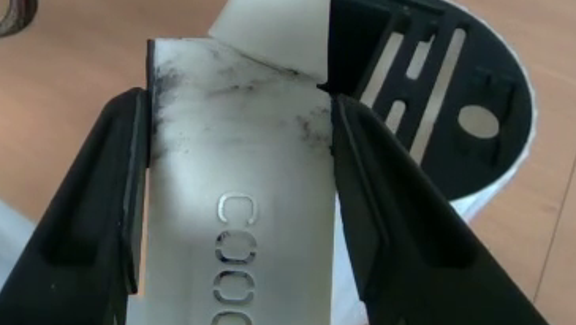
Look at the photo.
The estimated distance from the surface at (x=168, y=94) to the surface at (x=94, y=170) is 0.028m.
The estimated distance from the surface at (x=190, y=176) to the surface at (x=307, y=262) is 0.033m.
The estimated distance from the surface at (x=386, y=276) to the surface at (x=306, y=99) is 0.044m.
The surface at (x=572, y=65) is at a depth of 0.582m.
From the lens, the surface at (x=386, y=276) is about 0.094m away.
